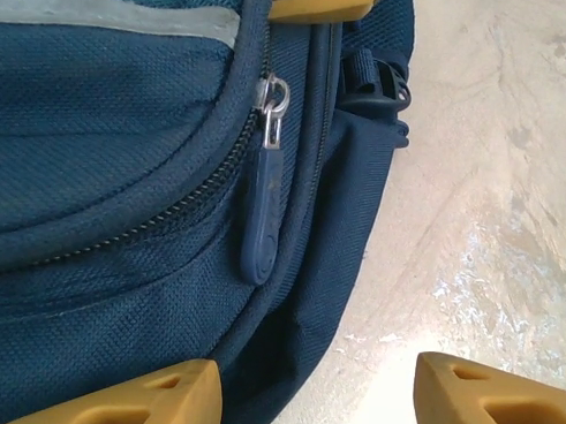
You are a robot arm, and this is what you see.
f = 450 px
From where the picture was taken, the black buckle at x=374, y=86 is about 18.6 centimetres away.
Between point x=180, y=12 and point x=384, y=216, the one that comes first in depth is point x=180, y=12.
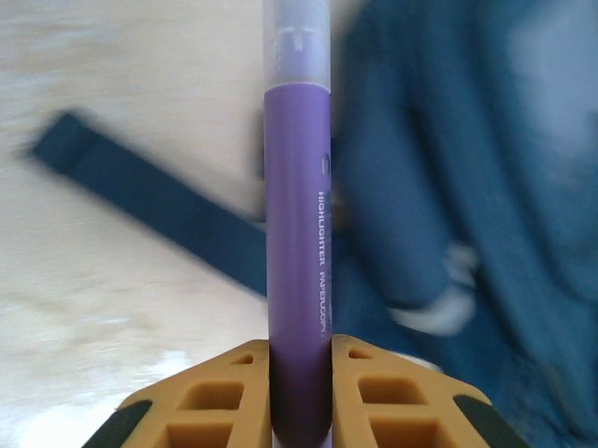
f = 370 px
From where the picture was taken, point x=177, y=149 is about 15.7 centimetres away.
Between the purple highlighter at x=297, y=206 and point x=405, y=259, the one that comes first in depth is the purple highlighter at x=297, y=206.
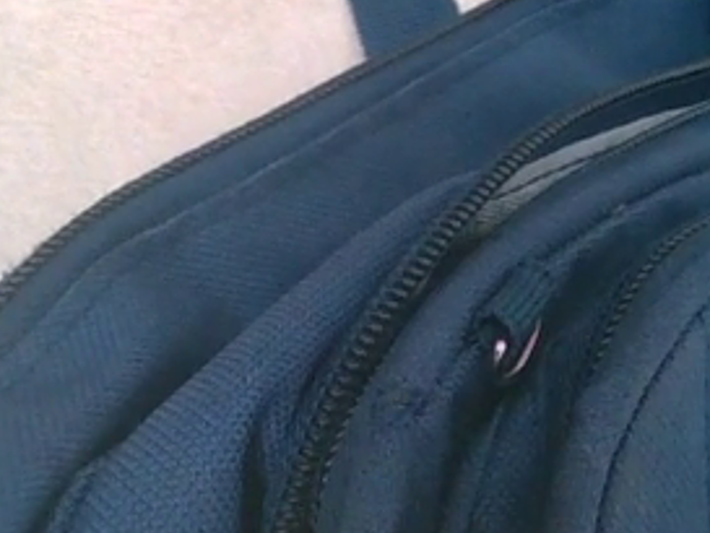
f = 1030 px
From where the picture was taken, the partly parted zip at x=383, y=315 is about 11.2 centimetres away.
